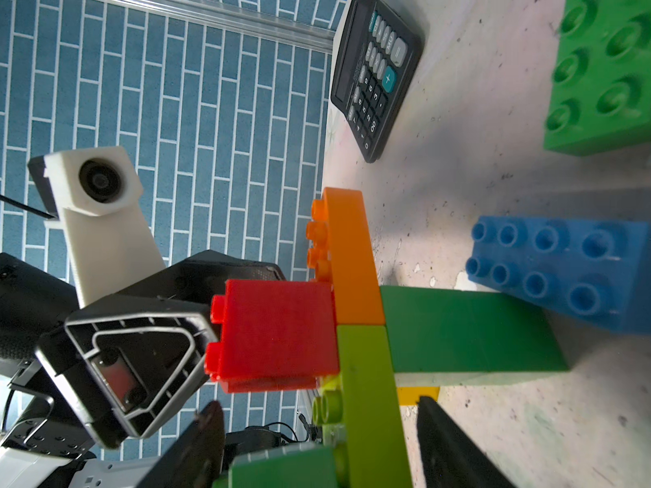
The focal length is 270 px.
How far does point (485,340) lie from the point of view of this shot? Round it. 11 centimetres.
The lime brick @ (364,380) is how far from the blue brick @ (579,273)? Round it. 8 centimetres.
How far from the camera would you say point (399,39) is? Round it. 26 centimetres.
For this image, determine the depth of the lime brick @ (364,380). Round it. 9 centimetres.
Is the red brick @ (274,334) more distant from the camera than 6.7 centimetres? Yes.
Is the green brick @ (469,334) out past 6 centimetres from the camera? Yes.
Please compare the blue brick @ (579,273) and point (12,182) and say which is nearer to the camera. The blue brick @ (579,273).
How far away from the viewer does point (431,96) sit? Round it. 23 centimetres.
